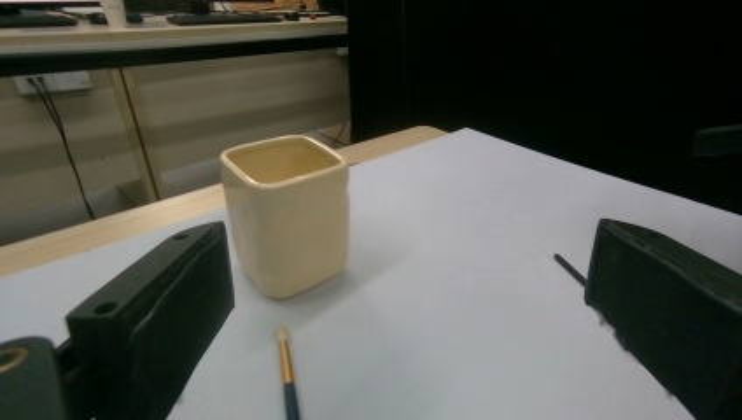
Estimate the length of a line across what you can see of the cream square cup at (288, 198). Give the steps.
Real size ≈ 13.0 cm
Edge pixels: (278, 137), (305, 289)
Size in the image = √((305 − 278)² + (289 − 137)²) = 154 px
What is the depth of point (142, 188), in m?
1.416
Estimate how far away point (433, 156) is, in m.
0.578
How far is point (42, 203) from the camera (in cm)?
116.4
